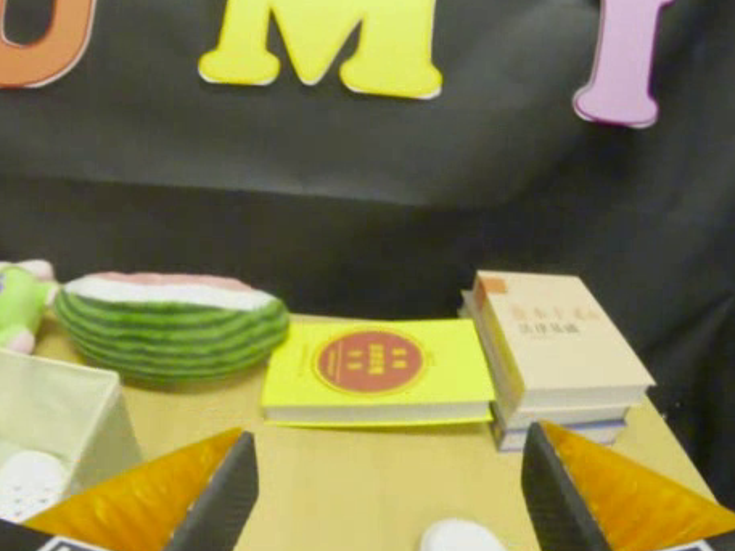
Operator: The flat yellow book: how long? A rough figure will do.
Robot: 27 cm.
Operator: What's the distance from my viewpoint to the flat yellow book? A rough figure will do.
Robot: 60 cm.
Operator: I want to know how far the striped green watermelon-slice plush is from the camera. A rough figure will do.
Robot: 53 cm.
